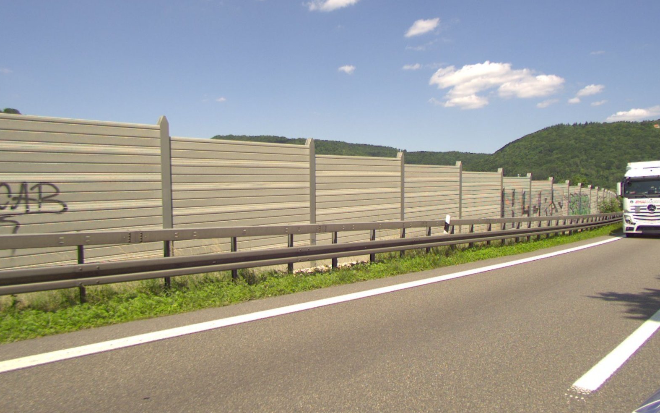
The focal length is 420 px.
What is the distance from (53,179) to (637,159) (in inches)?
1120

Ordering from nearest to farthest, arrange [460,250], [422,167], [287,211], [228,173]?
[228,173] → [287,211] → [460,250] → [422,167]

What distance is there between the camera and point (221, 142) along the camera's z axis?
30.1 feet

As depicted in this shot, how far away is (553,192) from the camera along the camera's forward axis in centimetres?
2545

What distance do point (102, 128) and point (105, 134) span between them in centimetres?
12

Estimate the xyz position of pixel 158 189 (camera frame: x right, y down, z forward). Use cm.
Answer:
(-346, -33, 822)

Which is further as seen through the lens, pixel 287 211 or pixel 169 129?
pixel 287 211

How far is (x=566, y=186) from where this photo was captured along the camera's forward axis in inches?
1079

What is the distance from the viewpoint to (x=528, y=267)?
10.7m

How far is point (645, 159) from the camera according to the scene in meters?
24.4

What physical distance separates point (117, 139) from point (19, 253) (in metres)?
2.46

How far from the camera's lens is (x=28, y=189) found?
6733 millimetres

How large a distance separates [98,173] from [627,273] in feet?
37.8

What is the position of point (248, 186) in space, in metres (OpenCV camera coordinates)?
(-1.92, -0.46, 9.75)

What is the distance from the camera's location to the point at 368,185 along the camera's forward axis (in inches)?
500

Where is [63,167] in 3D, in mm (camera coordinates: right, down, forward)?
(-4674, -658, 7086)

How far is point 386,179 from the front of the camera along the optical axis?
13.3m

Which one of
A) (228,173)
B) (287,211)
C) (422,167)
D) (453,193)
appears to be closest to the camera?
(228,173)

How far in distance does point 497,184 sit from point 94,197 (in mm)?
16681

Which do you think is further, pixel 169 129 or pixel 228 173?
pixel 228 173

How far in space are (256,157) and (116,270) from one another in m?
4.52

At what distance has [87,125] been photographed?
287 inches
